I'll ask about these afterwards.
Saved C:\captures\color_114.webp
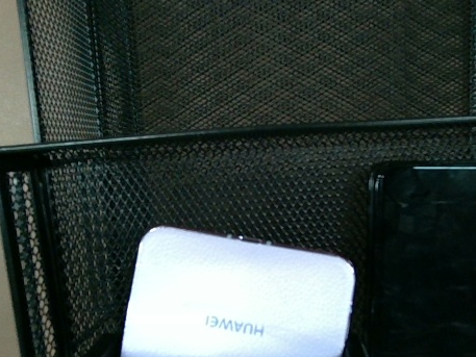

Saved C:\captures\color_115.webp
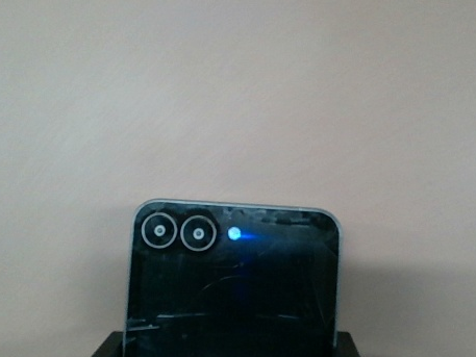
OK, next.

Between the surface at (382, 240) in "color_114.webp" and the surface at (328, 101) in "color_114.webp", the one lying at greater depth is the surface at (328, 101) in "color_114.webp".
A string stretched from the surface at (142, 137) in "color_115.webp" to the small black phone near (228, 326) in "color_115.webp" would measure 8.5 centimetres.
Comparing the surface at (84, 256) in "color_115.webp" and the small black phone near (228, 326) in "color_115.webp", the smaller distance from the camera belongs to the small black phone near (228, 326) in "color_115.webp".
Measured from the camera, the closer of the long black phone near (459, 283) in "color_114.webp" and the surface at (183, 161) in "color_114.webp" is the long black phone near (459, 283) in "color_114.webp".
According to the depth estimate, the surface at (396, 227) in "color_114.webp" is 15.3 centimetres from the camera.
